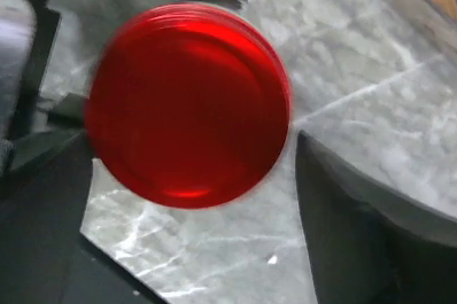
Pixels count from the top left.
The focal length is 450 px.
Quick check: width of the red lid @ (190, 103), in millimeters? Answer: 60 millimeters
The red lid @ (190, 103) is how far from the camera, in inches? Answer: 5.3 inches.
